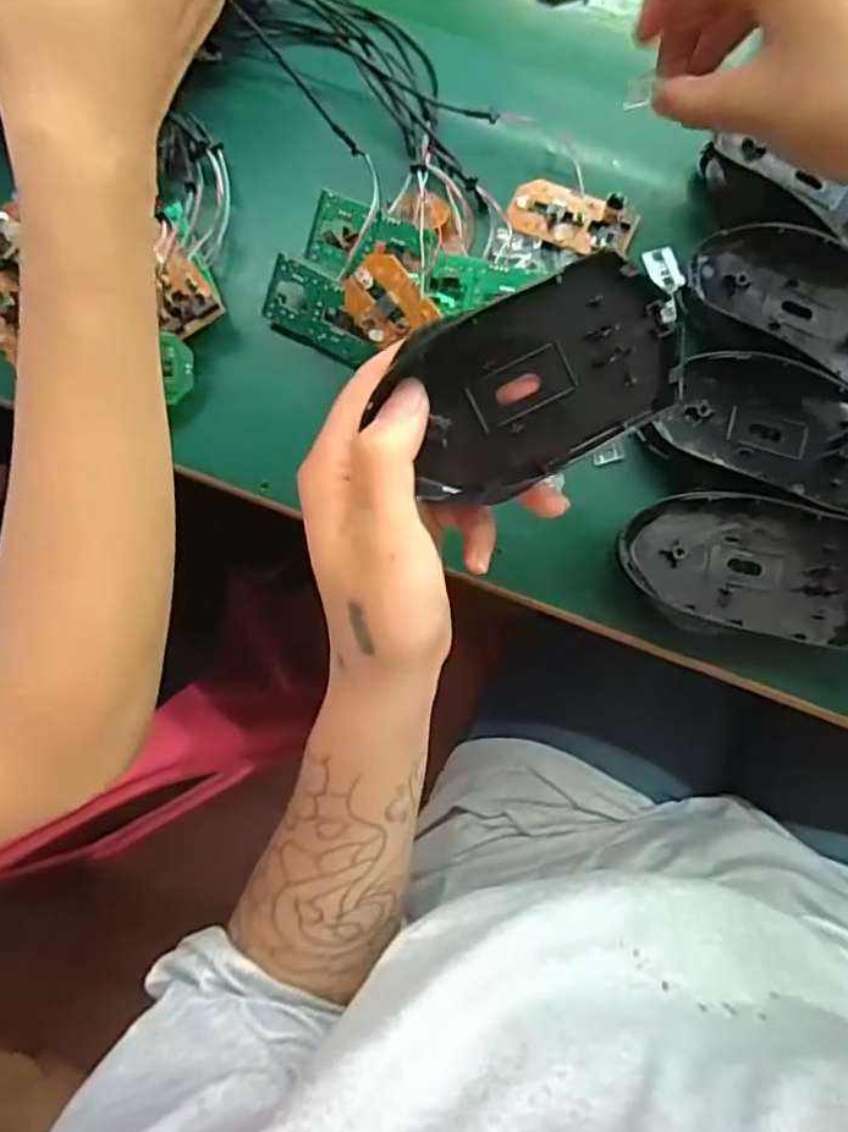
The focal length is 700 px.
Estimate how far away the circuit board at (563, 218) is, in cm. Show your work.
Opposite edges: (507, 205), (634, 234)
Physical size ≈ 7.0 cm
Size in pixels = sqrt((634 - 507)^2 + (234 - 205)^2) = 130 px
Depth = focal length * physical size / size in pixels = 700 * 7.0 / 130 = 37.7 cm
